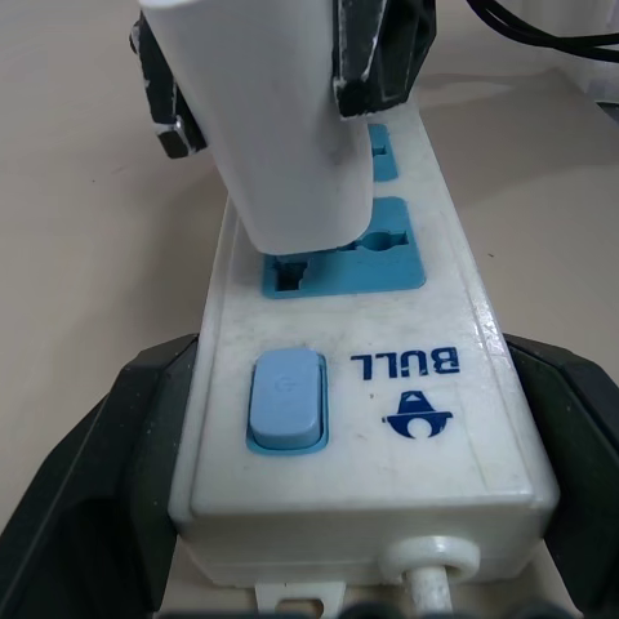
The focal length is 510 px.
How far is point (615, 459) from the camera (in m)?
0.062
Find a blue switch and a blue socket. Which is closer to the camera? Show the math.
Blue switch: at (285, 404), depth ≈ 8.1 cm
Blue socket: at (392, 252), depth ≈ 10.8 cm
Comparison: 8.1 < 10.8
Closer to the camera: blue switch
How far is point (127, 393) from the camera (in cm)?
7.8
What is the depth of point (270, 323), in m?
0.099
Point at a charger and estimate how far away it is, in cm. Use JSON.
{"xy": [271, 129], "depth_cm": 7.1}
